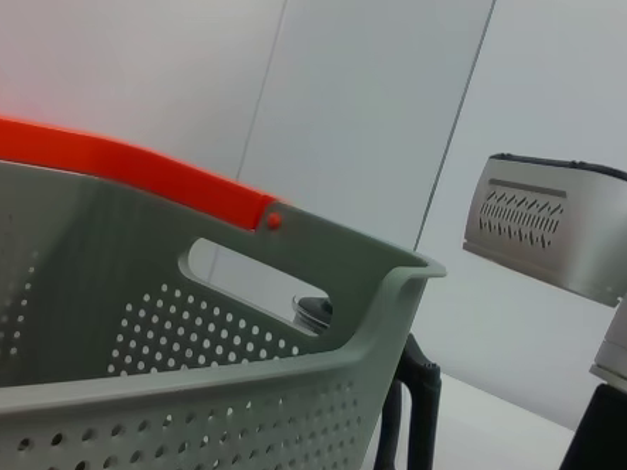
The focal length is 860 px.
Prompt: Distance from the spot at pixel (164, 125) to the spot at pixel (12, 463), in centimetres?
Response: ~39 centimetres

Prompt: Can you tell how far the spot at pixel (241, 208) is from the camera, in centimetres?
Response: 50 centimetres, roughly.

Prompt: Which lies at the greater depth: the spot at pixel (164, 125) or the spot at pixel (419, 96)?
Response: The spot at pixel (419, 96).

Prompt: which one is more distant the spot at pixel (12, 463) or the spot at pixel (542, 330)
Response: Probably the spot at pixel (542, 330).

